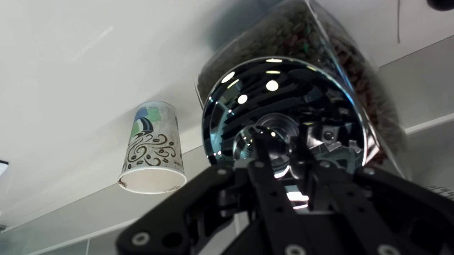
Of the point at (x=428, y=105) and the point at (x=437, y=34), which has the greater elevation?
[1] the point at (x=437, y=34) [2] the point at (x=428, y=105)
[2] the point at (x=428, y=105)
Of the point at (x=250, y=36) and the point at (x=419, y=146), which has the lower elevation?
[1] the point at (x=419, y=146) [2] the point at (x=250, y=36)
[2] the point at (x=250, y=36)
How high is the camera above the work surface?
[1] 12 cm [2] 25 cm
[2] 25 cm
